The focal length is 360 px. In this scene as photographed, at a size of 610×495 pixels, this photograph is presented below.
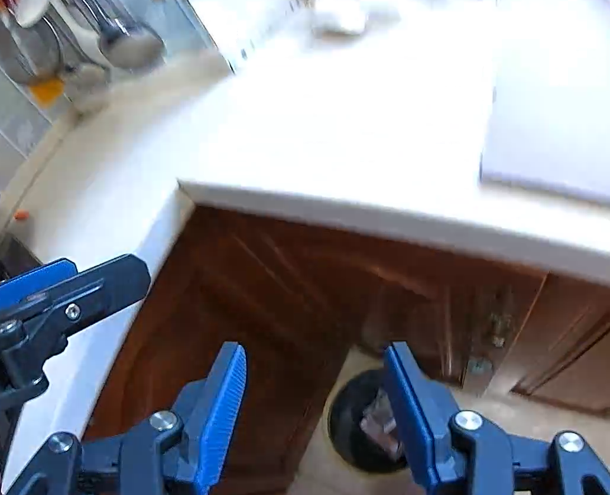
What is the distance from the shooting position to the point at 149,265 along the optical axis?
1.113 ft

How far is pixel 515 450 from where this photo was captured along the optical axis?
6.7 centimetres

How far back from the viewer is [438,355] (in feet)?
1.836

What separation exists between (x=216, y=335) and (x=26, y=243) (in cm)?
36.4

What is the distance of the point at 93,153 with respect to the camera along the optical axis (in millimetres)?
507

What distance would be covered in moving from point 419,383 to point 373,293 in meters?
0.334

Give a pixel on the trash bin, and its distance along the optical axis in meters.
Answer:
(357, 432), 0.792 meters

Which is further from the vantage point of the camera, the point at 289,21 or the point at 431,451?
the point at 289,21

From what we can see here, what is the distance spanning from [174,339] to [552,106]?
461mm

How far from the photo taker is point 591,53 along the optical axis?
222 millimetres

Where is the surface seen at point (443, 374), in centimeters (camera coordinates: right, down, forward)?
(28.7, 26.3, 68.0)

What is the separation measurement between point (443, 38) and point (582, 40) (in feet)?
0.502

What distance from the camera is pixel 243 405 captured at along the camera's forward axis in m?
0.567

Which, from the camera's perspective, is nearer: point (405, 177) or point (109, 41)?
point (405, 177)

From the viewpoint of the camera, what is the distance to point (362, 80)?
0.318m

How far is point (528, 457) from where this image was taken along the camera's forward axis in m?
0.064

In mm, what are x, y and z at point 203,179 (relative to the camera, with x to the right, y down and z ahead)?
(-96, -64, 329)
